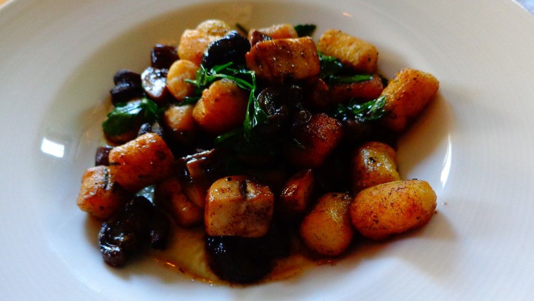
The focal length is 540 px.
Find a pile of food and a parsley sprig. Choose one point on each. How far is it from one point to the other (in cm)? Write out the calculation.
Pile of food: at (256, 148), depth ≈ 22.9 cm
Parsley sprig: at (242, 82), depth ≈ 23.2 cm
Offset in the image plane ≈ 2.9 cm
Depth offset = 23.2 − 22.9 = 0.3 cm
Straight-line distance = √(offset in the image plane² + depth offset²) = √(2.9² + 0.3²) = 2.9 cm
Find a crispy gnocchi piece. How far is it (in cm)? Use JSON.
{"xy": [393, 208], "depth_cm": 20.5}
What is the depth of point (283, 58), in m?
0.229
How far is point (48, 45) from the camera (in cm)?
28.3
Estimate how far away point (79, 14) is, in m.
0.298
